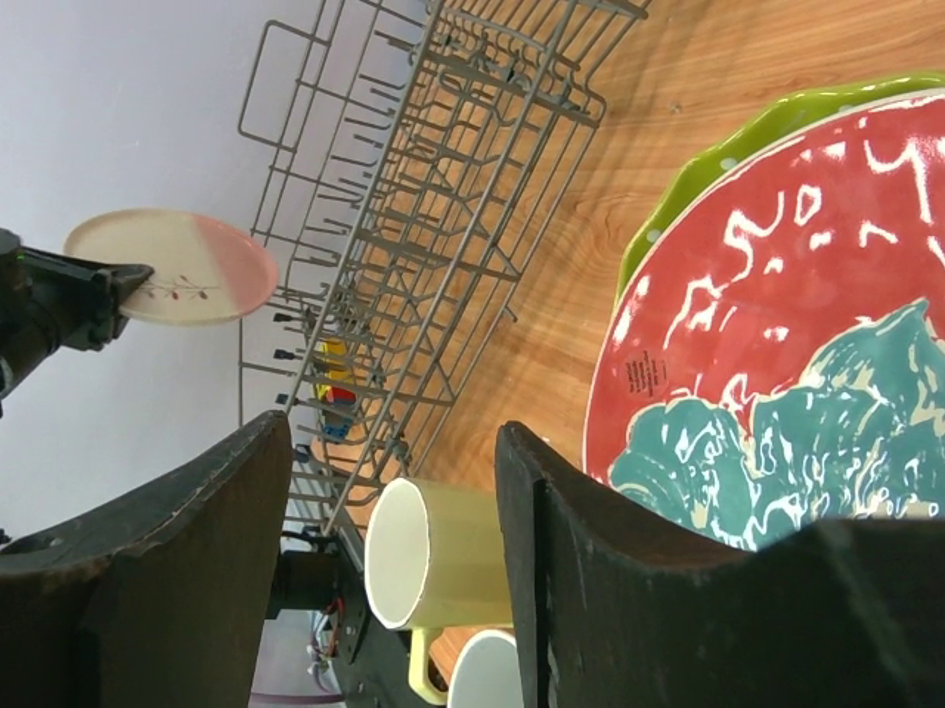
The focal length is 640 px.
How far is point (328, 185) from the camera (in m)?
0.909
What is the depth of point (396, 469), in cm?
64.5
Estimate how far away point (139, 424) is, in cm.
90.5
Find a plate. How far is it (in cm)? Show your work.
Position in the image: (211, 283)
Opposite edges: (66, 252), (276, 282)
Size in the image = sqrt((276 - 66)**2 + (282 - 252)**2) = 212 px
Physical size ~ 20.5 cm
Depth = focal length * physical size / size in the image = 640 * 20.5 / 212 = 61.9 cm
